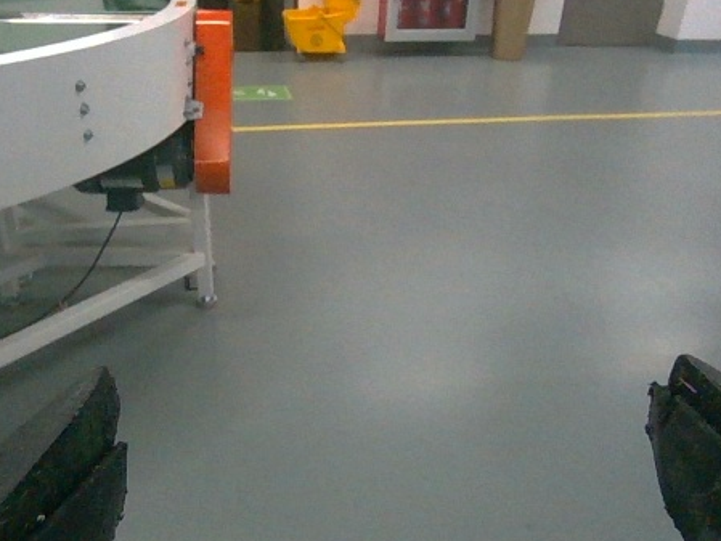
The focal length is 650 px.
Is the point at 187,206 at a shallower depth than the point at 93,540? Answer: nope
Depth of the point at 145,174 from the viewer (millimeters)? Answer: about 1497 mm
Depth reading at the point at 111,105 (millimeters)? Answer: about 1168 mm
